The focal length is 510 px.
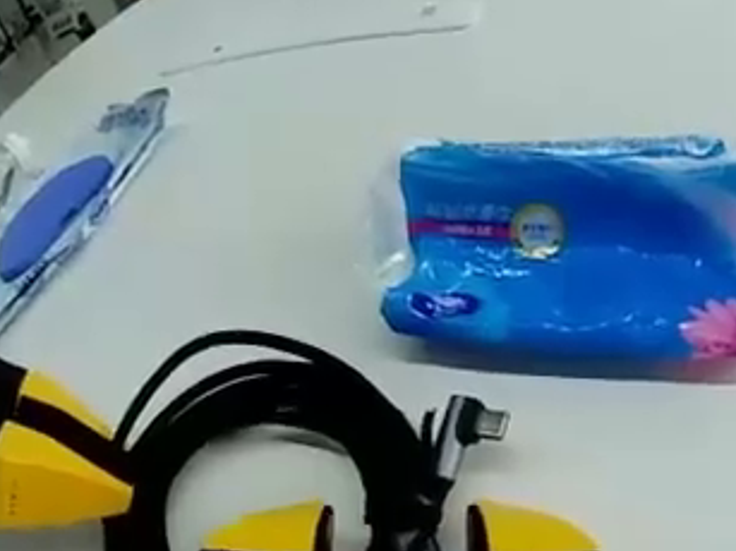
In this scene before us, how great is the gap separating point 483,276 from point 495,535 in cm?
8.7

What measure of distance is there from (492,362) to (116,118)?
1.114 feet

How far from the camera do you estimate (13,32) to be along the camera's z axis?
366.6 centimetres

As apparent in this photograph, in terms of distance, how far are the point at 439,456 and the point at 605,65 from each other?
0.785 ft

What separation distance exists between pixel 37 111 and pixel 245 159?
484 millimetres

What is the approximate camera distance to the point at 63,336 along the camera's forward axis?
22.1 centimetres

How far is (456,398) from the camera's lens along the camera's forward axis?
0.127 metres

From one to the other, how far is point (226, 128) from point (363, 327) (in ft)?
0.638

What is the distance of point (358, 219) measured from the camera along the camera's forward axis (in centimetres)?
21.3

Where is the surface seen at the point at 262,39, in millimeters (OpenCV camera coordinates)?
(-94, -208, 406)

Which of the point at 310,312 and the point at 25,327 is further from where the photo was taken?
the point at 25,327

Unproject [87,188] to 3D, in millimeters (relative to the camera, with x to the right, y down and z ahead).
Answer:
(-186, -58, 296)

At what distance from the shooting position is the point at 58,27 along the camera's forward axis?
3.716 meters

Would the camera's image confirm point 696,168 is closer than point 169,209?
Yes

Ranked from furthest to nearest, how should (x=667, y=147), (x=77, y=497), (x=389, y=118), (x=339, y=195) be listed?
1. (x=389, y=118)
2. (x=339, y=195)
3. (x=667, y=147)
4. (x=77, y=497)

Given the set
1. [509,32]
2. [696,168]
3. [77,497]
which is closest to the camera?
[77,497]

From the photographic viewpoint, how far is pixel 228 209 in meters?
0.246

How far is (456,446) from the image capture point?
0.119m

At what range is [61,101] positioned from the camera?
51.9cm

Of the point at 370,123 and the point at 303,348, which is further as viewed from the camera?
the point at 370,123

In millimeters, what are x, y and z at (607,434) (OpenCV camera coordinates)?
(68, 45, 127)

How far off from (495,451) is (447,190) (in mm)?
84

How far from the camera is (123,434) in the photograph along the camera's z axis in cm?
15.1
